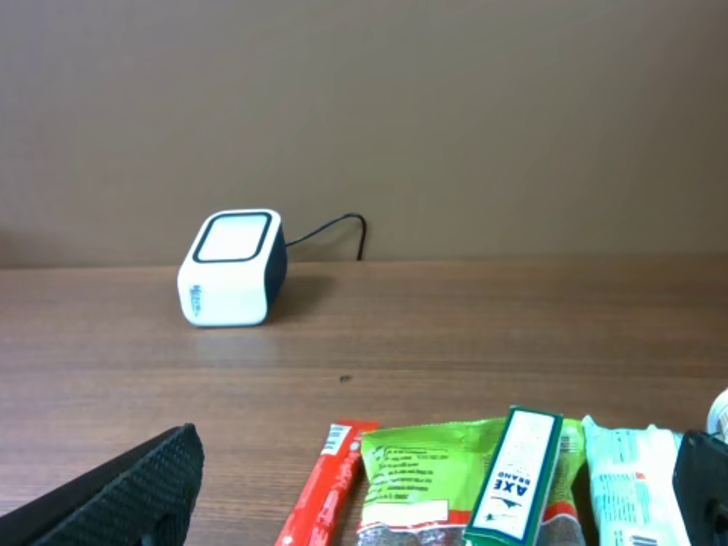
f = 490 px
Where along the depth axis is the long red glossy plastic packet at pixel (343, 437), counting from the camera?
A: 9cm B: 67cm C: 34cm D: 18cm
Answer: C: 34cm
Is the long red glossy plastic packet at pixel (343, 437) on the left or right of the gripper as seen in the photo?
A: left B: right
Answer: A: left
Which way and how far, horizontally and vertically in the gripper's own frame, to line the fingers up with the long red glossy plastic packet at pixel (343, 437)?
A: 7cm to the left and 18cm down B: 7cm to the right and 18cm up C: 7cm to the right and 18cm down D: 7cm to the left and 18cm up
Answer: A: 7cm to the left and 18cm down
